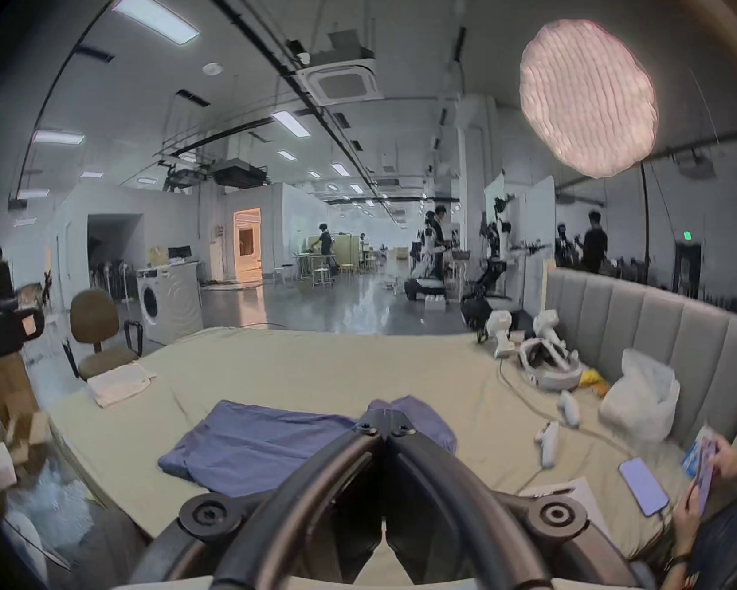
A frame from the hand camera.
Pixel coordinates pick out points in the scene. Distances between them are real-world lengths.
The estimated distance from pixel <202, 116> to pixel <244, 163> is 2.13 m.
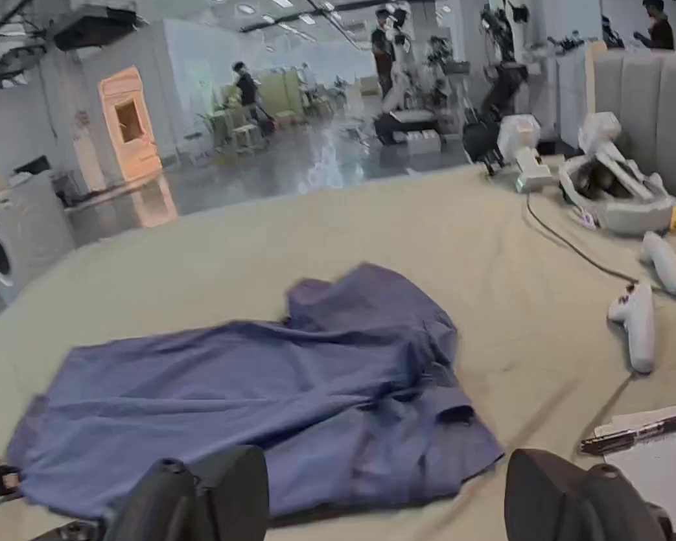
The estimated distance from pixel <376, 357> to pixel <365, 256> is 0.27 m.
